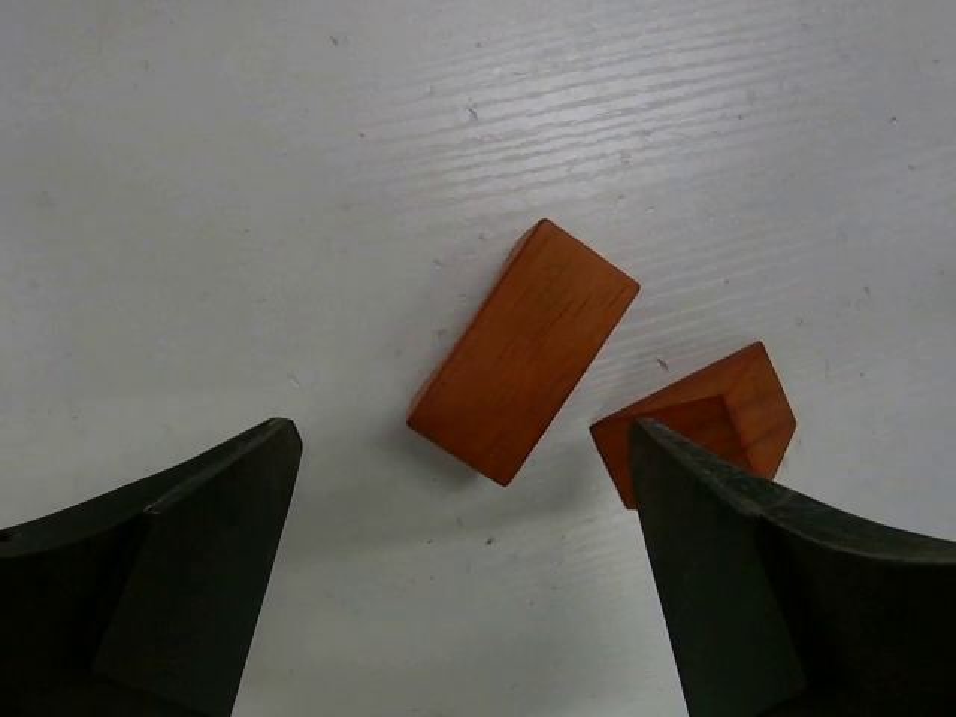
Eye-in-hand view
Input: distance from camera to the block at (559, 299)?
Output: The depth is 13.7 centimetres.
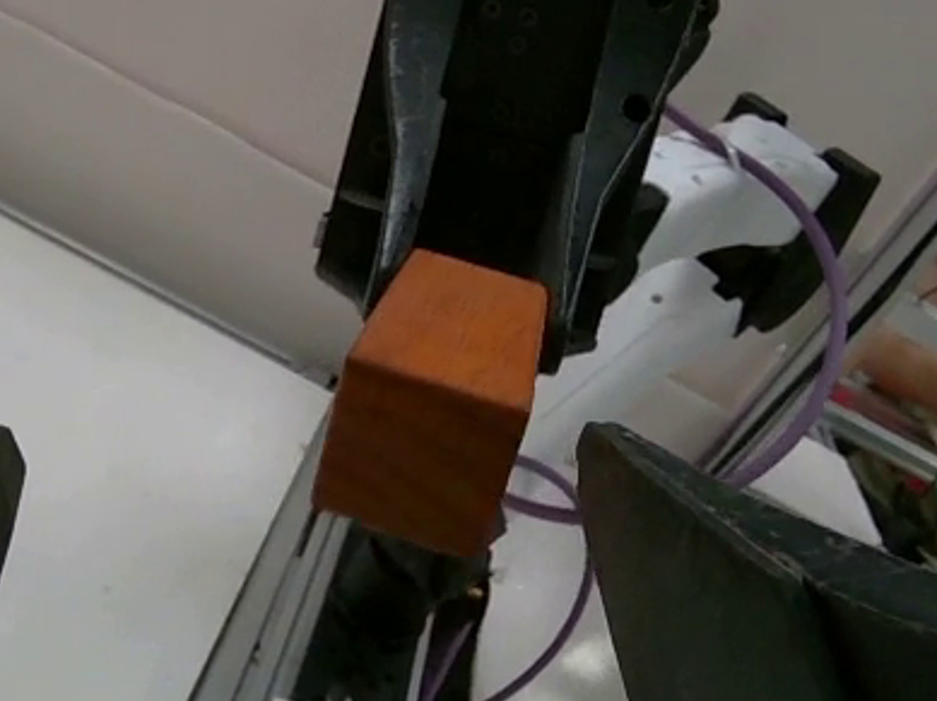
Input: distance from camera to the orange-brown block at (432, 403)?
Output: The depth is 14.4 centimetres.
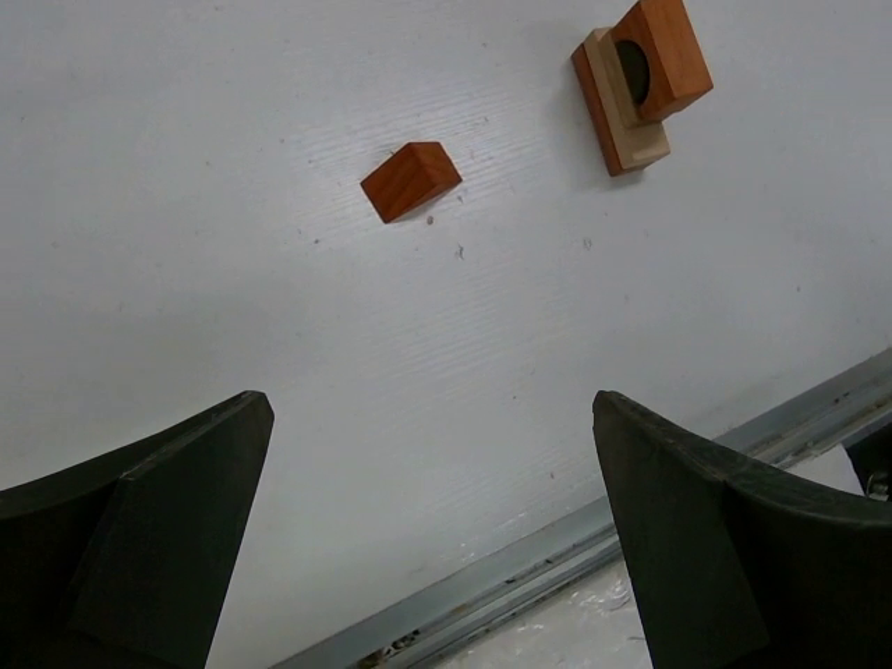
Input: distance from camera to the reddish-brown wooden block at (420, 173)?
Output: The depth is 30.9 centimetres.
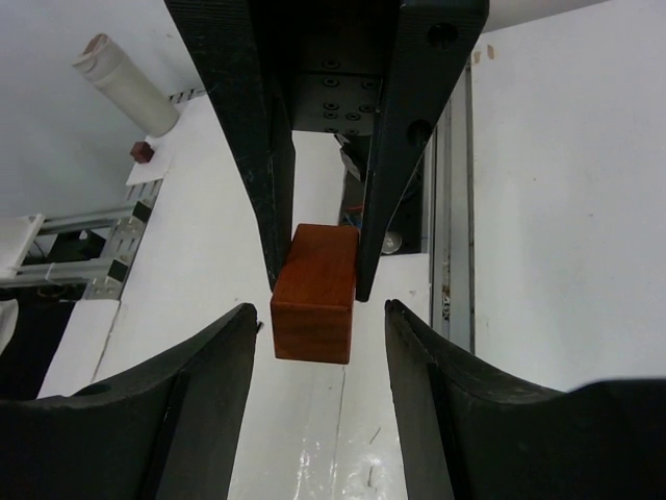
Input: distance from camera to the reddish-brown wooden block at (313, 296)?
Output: The depth is 15.7 centimetres.
